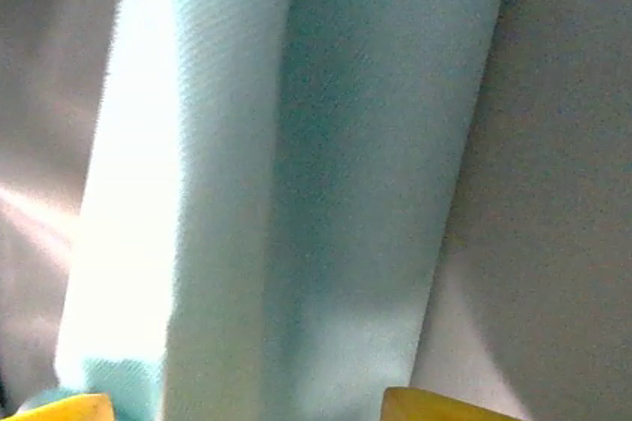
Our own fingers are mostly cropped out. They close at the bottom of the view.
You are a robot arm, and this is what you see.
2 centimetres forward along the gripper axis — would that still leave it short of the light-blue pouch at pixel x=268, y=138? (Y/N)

N

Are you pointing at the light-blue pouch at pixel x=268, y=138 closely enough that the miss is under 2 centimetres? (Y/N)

N

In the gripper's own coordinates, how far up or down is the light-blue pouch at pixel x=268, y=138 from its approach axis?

4.4 centimetres up

